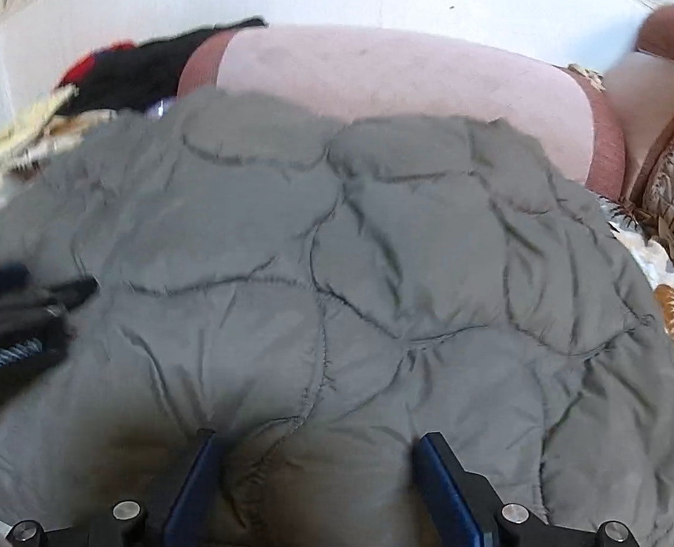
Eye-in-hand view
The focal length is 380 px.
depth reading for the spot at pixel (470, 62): 0.517 m
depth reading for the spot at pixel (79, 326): 0.130 m
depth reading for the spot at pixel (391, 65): 0.518 m
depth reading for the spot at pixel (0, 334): 0.089 m
